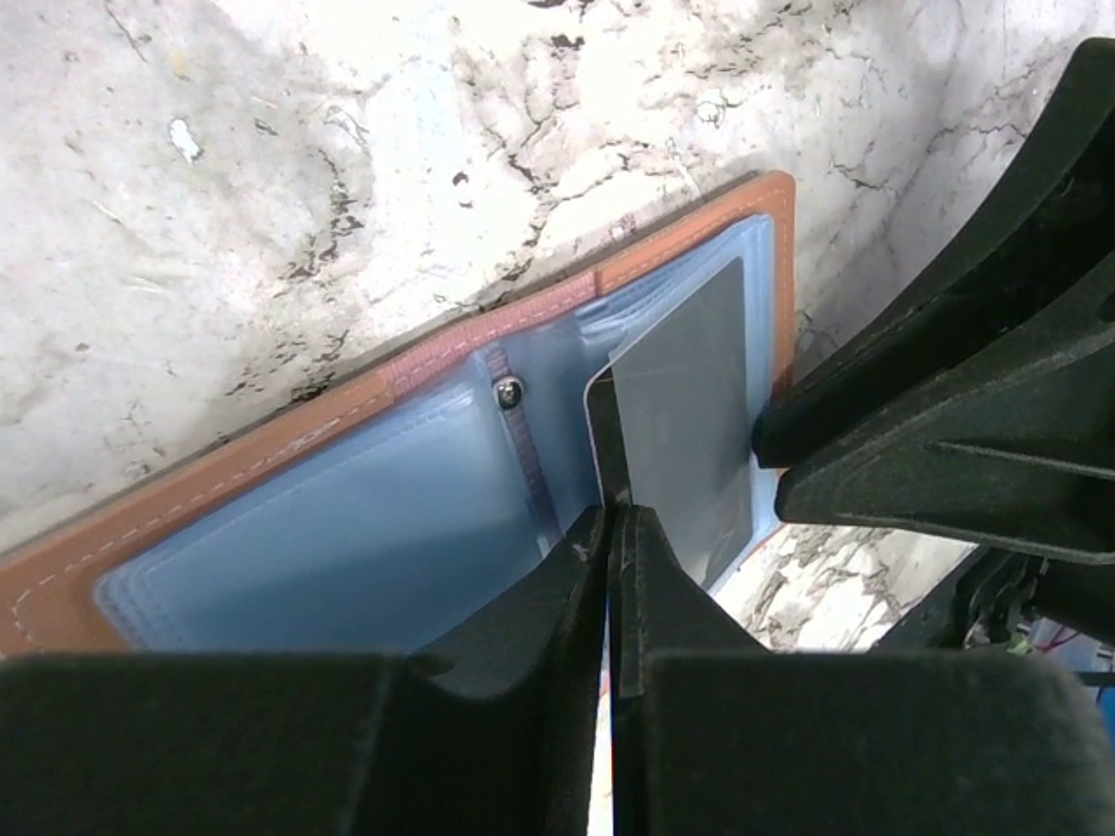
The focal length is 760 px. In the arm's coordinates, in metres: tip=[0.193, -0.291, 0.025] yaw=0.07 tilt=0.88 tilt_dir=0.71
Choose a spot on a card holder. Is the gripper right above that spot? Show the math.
Card holder: at (378, 540)
Spot straight below the gripper: (559, 492)
Error right in the picture: about -0.044 m
Error up in the picture: about 0.012 m (measured parallel to the ground, though from here the point appears below the landing spot)
Picture right, in the arm's axes = (cos(yaw), sin(yaw)) = (cos(0.07), sin(0.07)) = (0.998, 0.070)
Picture up, in the arm's axes = (-sin(yaw), cos(yaw)) = (-0.070, 0.998)
Move = error right * picture right + error up * picture up = -0.044 * (0.998, 0.070) + 0.012 * (-0.070, 0.998) = (-0.045, 0.009) m
Target = tip + move = (0.193, -0.291) + (-0.045, 0.009) = (0.148, -0.282) m
Length of the move = sqrt((-0.045)^2 + 0.009^2) = 0.046 m
Lined up (within 0.02 m)? 0.046 >= 0.02, so no
